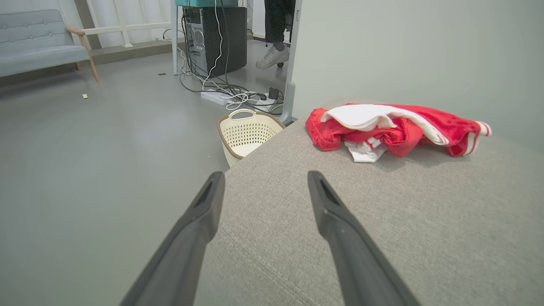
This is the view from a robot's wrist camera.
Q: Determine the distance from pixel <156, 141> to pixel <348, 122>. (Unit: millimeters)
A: Roughly 933 millimeters.
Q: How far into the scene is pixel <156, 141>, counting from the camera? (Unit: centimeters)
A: Roughly 95.3 centimeters.
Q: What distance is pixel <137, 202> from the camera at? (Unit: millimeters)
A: Roughly 690 millimeters.
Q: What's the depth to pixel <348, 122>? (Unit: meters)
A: Roughly 0.268 meters.
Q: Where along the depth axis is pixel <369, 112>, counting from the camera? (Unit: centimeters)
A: Roughly 26.1 centimeters.
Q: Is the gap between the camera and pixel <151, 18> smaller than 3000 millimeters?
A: Yes.
